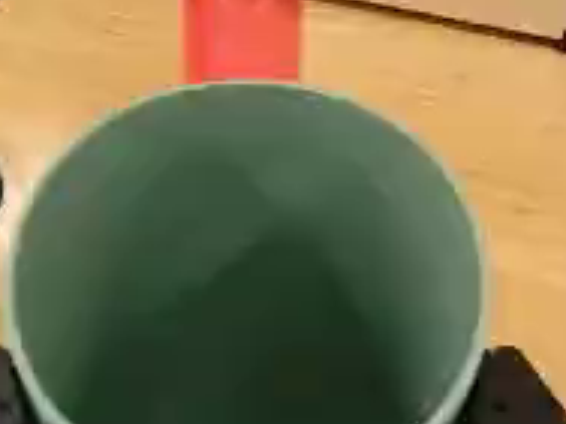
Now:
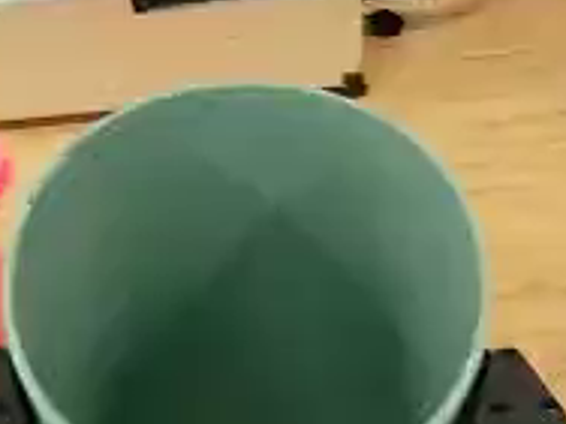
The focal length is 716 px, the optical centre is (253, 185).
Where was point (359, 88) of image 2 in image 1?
out of view
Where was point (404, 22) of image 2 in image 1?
out of view
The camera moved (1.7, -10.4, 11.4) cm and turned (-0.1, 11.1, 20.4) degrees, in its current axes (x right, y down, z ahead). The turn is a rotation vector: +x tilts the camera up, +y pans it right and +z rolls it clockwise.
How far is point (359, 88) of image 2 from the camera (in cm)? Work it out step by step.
In image 1: out of view, so can't triangulate
Depth by eye ≈ 45.9 cm
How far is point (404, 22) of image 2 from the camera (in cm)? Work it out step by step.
In image 1: out of view, so can't triangulate
Depth by eye ≈ 52.4 cm
